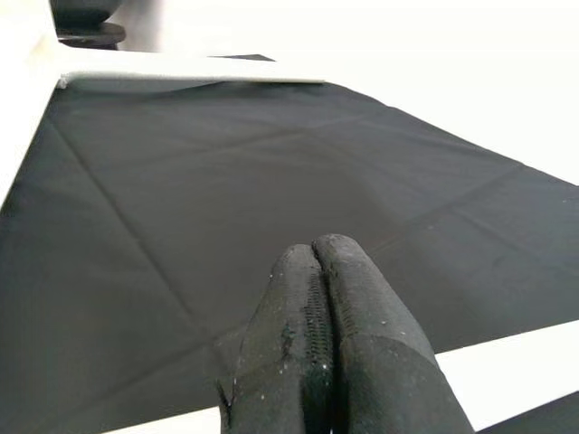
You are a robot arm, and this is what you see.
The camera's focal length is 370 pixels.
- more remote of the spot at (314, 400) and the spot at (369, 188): the spot at (369, 188)
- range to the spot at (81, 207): 29.5cm
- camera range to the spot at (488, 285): 28.1cm
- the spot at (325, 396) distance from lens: 5.6cm
